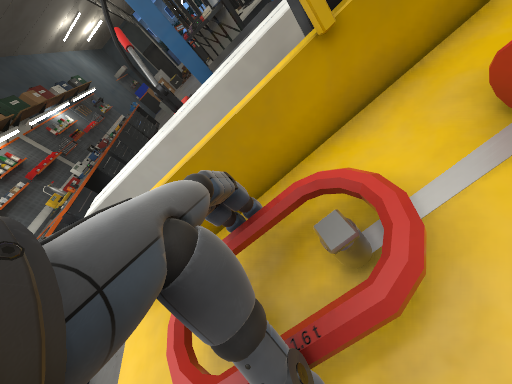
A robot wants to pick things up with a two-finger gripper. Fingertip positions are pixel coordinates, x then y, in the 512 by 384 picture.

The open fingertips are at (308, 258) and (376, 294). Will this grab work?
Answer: No

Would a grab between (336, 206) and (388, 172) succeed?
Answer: No

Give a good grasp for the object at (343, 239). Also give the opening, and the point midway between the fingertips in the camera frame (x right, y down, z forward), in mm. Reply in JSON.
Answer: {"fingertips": [[323, 267], [378, 225]], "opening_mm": 46, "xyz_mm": [63, 37, 147]}

